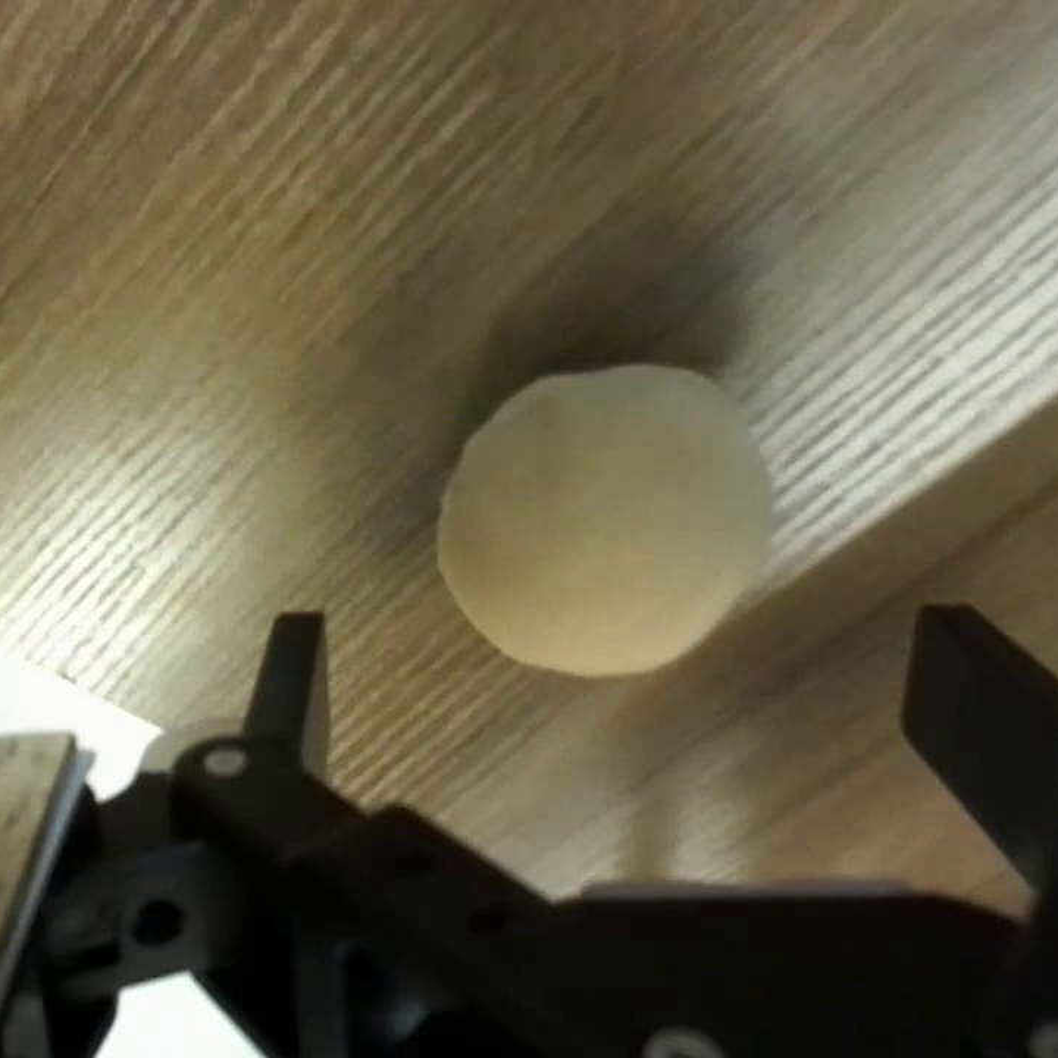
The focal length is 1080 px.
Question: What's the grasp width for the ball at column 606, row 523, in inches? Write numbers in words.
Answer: Two inches

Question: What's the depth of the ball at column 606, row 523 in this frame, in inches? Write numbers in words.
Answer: Six inches

